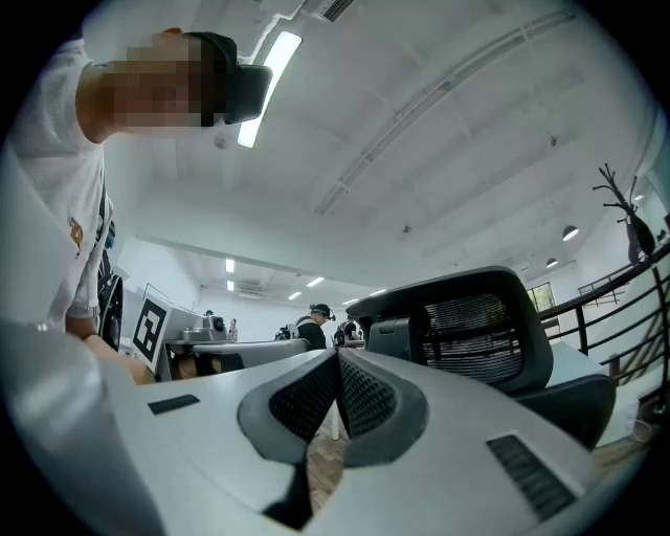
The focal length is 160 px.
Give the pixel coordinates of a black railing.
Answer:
(617,304)

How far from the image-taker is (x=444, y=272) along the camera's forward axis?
6.096m
